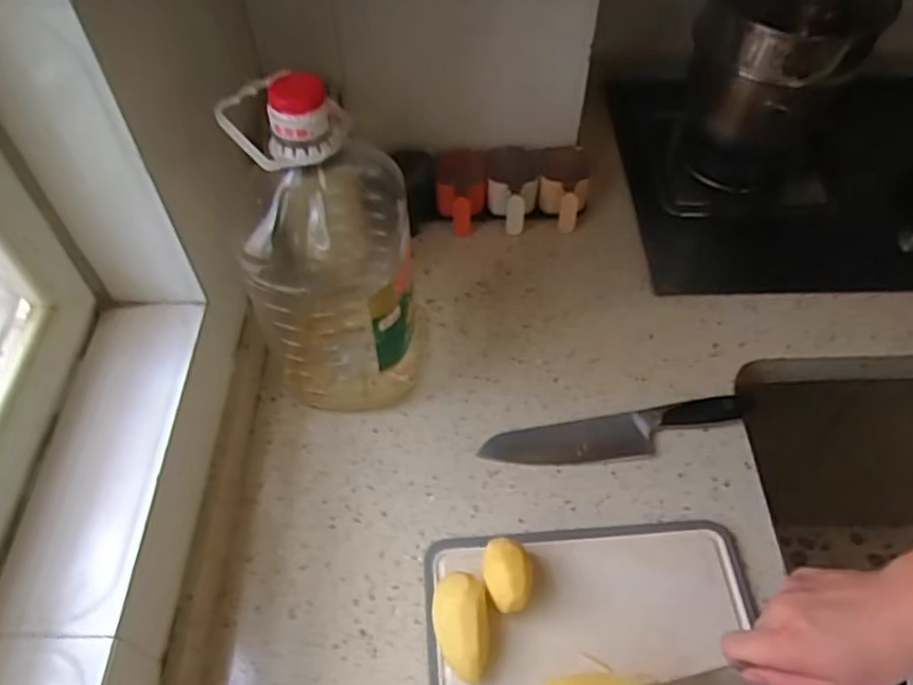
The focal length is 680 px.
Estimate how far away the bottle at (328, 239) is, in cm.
64.1
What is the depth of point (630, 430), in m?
0.695
